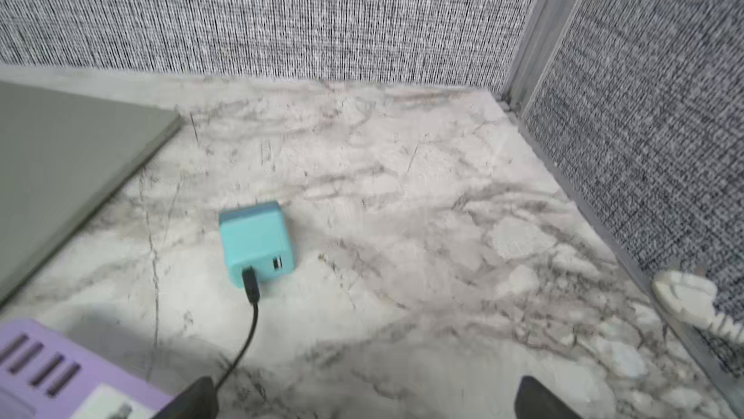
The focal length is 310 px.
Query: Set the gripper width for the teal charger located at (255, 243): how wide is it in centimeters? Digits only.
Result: 4.0
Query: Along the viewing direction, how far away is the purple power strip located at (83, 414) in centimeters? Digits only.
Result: 12.4
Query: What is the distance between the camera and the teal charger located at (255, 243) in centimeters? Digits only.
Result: 18.8
